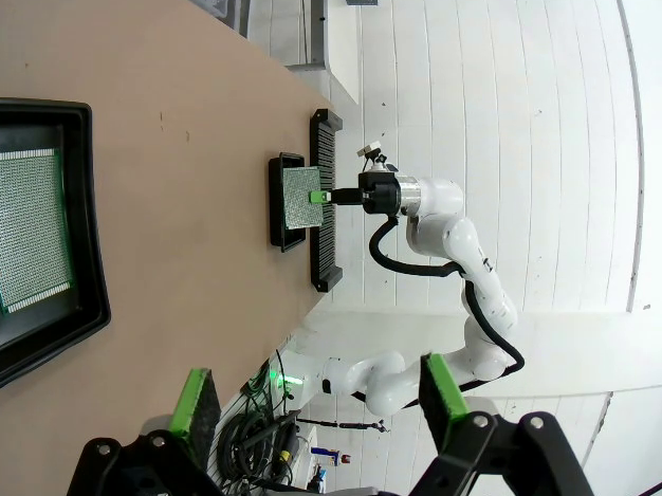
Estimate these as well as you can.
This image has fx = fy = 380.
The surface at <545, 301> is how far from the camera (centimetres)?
About 190 centimetres from the camera.
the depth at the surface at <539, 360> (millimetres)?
Somewhere near 1938 millimetres.
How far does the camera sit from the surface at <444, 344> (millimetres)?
That's 2052 millimetres.
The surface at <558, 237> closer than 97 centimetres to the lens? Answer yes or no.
no
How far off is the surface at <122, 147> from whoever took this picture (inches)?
Around 13 inches.
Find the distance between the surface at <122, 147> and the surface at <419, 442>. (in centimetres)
About 247 centimetres apart.
